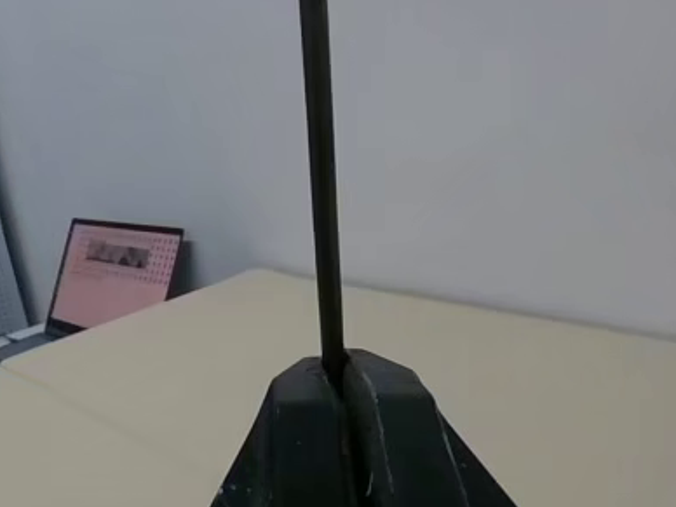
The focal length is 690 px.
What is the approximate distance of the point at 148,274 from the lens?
1121 millimetres

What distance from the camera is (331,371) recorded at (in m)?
0.09

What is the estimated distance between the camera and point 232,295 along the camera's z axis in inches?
34.76

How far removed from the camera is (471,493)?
6.7 cm

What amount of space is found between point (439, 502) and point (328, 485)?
0.01 metres

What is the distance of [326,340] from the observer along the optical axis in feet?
0.30

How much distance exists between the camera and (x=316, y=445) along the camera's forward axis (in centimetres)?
7.0

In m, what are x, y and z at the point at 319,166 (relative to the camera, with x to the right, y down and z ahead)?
(-0.003, -0.011, 0.090)

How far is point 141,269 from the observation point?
1.14 metres

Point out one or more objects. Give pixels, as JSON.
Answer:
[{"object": "thin shaft", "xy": [317, 122]}]

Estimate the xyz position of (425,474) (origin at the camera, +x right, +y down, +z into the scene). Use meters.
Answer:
(0.009, 0.022, 0.067)

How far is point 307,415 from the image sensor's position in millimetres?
74

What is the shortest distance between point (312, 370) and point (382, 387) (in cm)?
1.3
